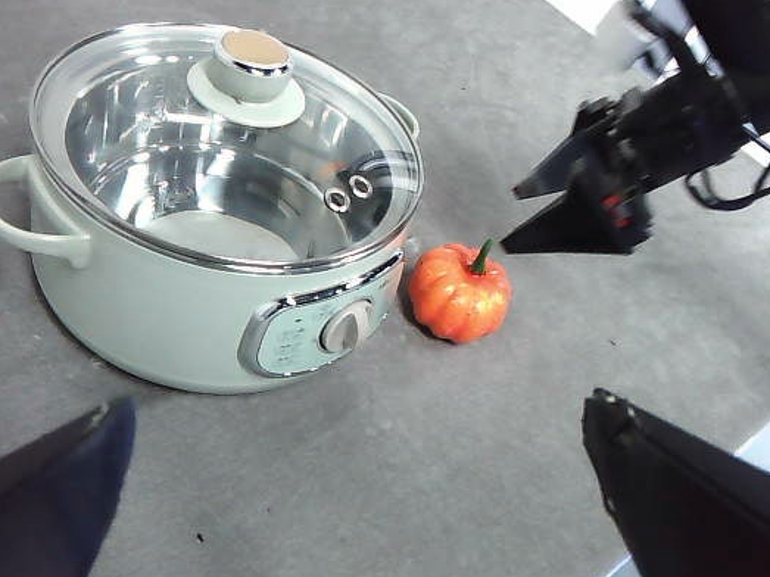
If the orange pumpkin were spun around to face directly away from the lid, which side of the picture would it be facing, left or right? Answer: Right
As the camera sees it, on which side, right or left, is the lid free to be touched without a sideways swipe also catching the knob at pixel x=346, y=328? Answer: Left
Is the pot at pixel x=223, y=186 closer to the right or left edge of the photo? Answer: Left
A scan reads the image's pixels row by row starting from the top. Which does it reach first, the knob or the lid? Answer: The lid
